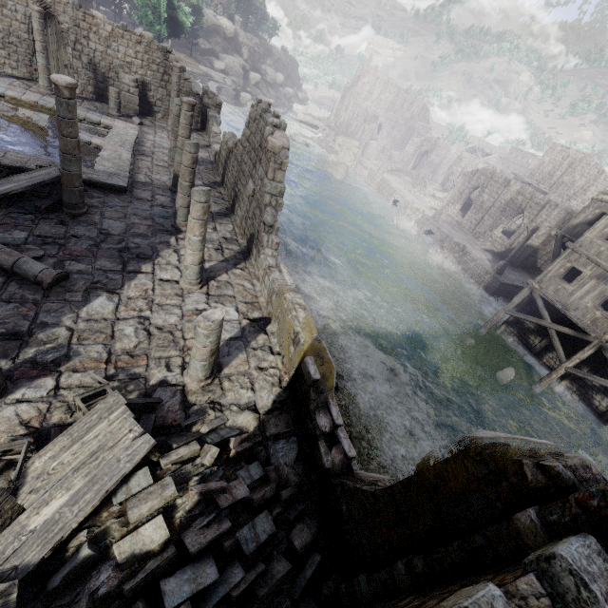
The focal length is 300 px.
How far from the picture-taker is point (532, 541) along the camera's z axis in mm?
2836

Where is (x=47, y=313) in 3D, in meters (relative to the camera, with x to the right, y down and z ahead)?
(-6.28, 0.22, 7.43)

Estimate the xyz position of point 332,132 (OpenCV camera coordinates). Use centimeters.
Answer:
(663, -3924, 6956)

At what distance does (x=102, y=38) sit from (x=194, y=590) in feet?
92.0

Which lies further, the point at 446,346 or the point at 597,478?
the point at 446,346

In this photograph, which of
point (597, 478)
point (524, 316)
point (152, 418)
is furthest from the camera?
point (524, 316)

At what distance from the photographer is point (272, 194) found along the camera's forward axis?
11.0 m

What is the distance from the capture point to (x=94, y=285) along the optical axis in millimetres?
8633

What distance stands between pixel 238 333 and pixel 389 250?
22465 millimetres

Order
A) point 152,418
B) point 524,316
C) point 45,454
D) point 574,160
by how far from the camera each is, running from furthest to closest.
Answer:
point 574,160, point 524,316, point 152,418, point 45,454

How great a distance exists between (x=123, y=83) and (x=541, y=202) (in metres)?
36.5

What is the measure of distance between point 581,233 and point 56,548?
27.0 m

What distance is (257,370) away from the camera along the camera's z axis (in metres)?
8.38

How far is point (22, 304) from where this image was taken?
736 centimetres

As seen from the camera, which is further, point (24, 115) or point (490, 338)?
point (490, 338)

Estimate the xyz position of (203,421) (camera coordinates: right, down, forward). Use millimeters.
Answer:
(-2254, 2638, 6836)

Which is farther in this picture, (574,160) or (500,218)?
(574,160)

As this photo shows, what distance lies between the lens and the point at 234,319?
953cm

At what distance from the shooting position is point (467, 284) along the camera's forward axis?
27.7 meters

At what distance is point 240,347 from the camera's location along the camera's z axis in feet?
28.9

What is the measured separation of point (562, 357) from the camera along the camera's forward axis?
57.6 ft

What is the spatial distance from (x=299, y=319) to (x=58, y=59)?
24839mm

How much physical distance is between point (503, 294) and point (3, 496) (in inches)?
1272
